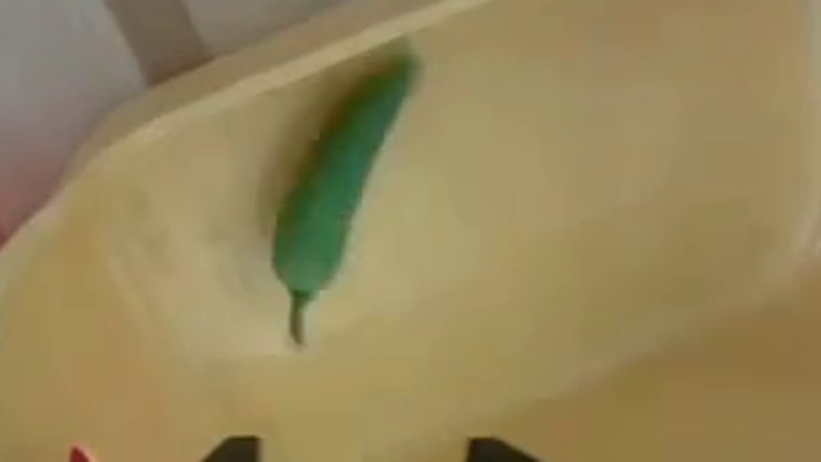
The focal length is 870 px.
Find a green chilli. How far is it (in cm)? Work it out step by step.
Pixel: (334, 178)
Edge pixels: (295, 176), (360, 201)
Apparent size = √((360 − 295)² + (201 − 176)²) = 70 px
True size ≈ 1.5 cm
Distance from the camera = focal length × true size / apparent size = 870 × 1.5 / 70 = 18.6 cm
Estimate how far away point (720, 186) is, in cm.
21.7
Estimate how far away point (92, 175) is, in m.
0.120
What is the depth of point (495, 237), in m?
0.214
